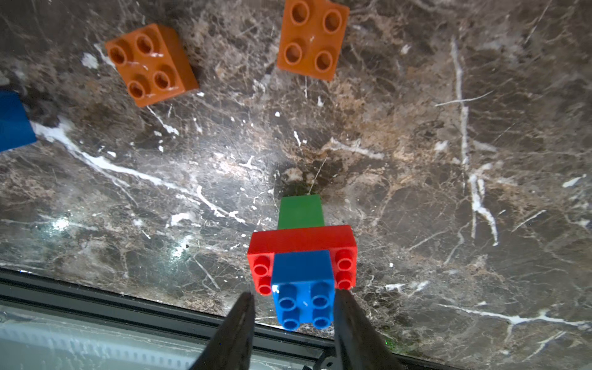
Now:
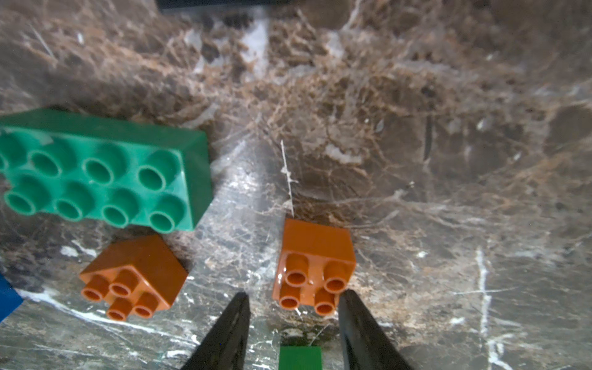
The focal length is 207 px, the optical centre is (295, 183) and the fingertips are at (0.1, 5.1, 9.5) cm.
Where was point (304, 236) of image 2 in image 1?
out of view
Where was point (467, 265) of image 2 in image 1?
[444, 63]
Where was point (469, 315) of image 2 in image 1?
[451, 137]
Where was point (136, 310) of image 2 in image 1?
[156, 77]
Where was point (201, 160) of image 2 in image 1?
out of view
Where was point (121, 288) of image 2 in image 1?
[144, 46]
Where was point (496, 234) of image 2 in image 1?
[466, 21]
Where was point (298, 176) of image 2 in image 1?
out of view
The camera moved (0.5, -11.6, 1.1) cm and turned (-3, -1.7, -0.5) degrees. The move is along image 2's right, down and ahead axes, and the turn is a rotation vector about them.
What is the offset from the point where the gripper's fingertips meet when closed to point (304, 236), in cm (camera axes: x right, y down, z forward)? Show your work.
Same point in image 1: out of view, so can't triangulate
Estimated depth ≈ 9.1 cm
Right of the camera ≈ 0.4 cm
Down from the camera ≈ 2.1 cm
Offset = (right, down, depth) − fingertips = (0.4, 2.1, 9.1) − (0.1, 5.1, 9.5) = (0.3, -3.0, -0.4) cm
Between the fingers? no
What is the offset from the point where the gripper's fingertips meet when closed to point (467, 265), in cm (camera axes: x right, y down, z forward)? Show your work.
Same point in image 1: (444, 63)
Lens distortion: small
Corrected for the turn = (444, 63) rotated by (3, 1.7, 0.5) degrees = (460, 46)
Shift in y = 46 − 265 = -219 px
Pixels from centre = 46 − 183 = -137 px
Depth = (focal length × move down − pixels from centre × move ahead) / shift = (207 × (-11.6) − (-137) × 1.1) / (-219) = (-2401.2 − (-150.7)) / (-219) = -2250.5 / (-219) = 10.3 cm
Right of the camera ≈ 8.6 cm
Down from the camera ≈ 3.8 cm
Offset = (right, down, depth) − fingertips = (8.6, 3.8, 10.3) − (0.1, 5.1, 9.5) = (8.5, -1.3, 0.8) cm
Between the fingers? no
